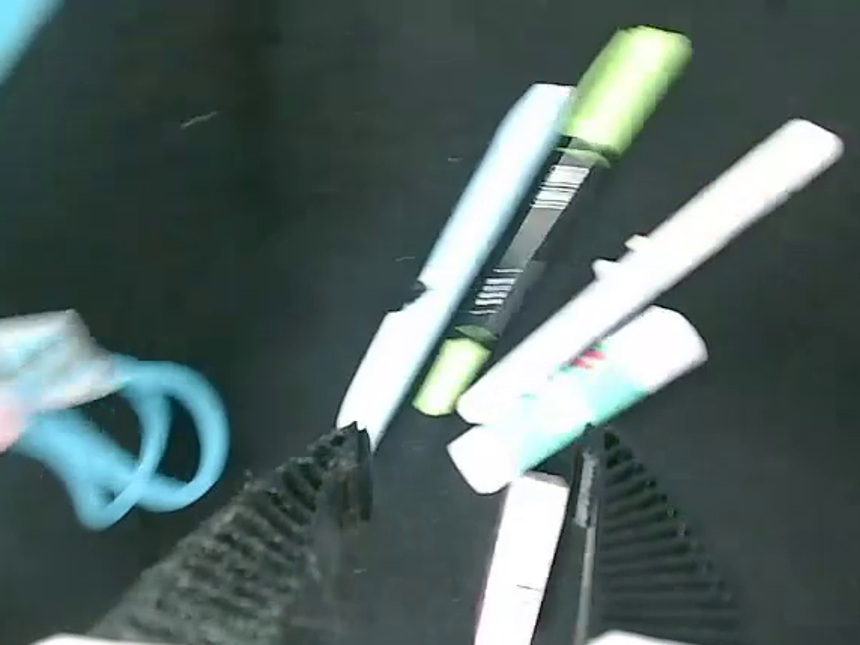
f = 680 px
Q1. What does the white pen at (779, 166) measure across? Reply in plain English.
A1. Around 1.7 cm across.

Q2. what length is the white pen at (779, 166)
Reply in plain English.
A2. About 15.0 cm.

Q3. Quick one: depth of the green highlighter? Reply in plain English.
A3. Looks like 22.4 cm.

